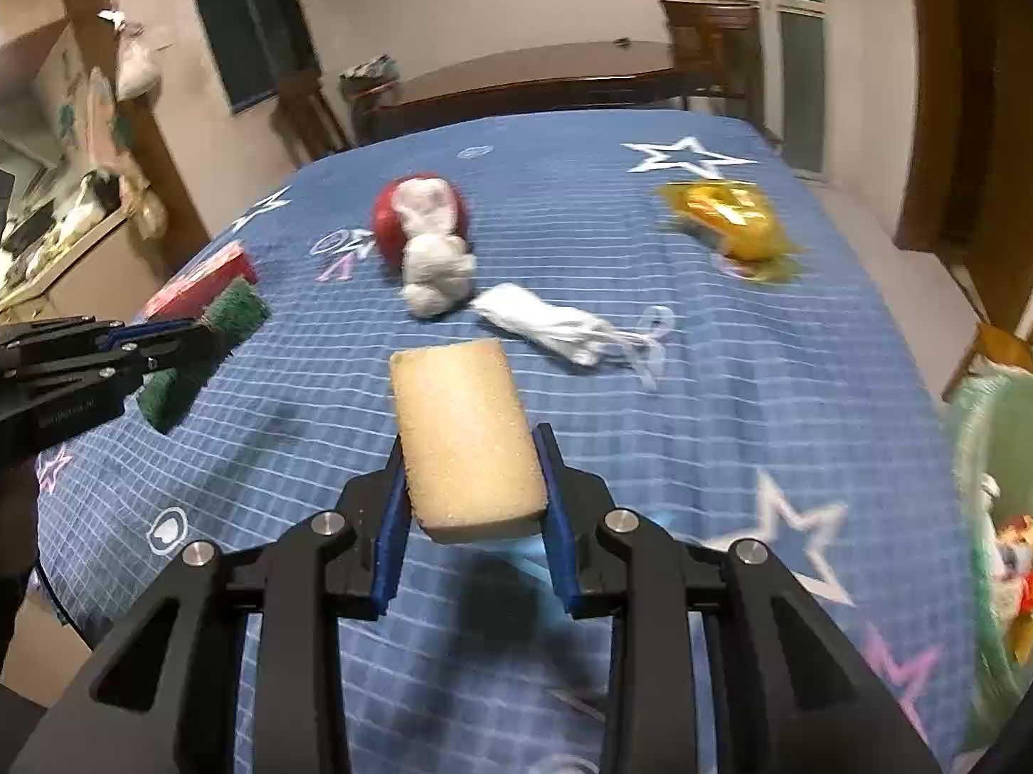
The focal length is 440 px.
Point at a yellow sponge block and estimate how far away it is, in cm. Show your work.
Location: (464, 436)
Endpoints: (401, 453), (531, 432)
Apparent size = √((531 − 401)² + (453 − 432)²) = 132 px
Actual size ≈ 3.1 cm
Depth = focal length × actual size ÷ apparent size = 440 × 3.1 ÷ 132 = 10.3 cm
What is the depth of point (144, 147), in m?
1.065
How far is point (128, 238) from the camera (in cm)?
120.4
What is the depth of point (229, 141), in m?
1.388
